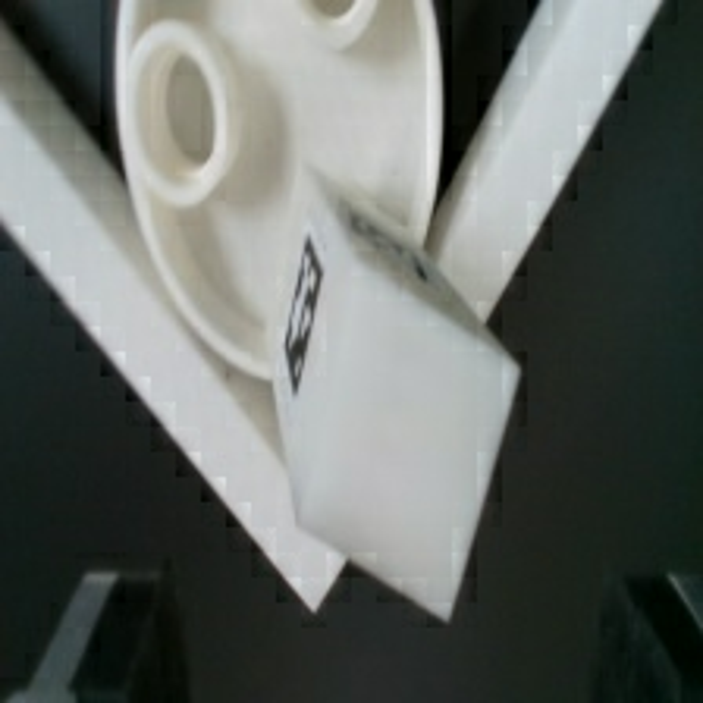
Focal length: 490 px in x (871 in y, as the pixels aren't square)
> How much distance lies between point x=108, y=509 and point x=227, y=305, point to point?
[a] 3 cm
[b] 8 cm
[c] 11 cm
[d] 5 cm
[b]
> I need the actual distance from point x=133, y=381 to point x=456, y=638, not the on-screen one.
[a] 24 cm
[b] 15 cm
[b]
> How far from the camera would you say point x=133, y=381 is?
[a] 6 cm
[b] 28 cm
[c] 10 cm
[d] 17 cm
[d]
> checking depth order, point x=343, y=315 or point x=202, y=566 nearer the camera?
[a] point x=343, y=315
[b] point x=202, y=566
[a]
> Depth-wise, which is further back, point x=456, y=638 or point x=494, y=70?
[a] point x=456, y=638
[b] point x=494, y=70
[a]
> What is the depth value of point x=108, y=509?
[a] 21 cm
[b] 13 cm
[a]
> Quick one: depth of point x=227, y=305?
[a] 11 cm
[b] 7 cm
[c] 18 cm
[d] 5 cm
[c]
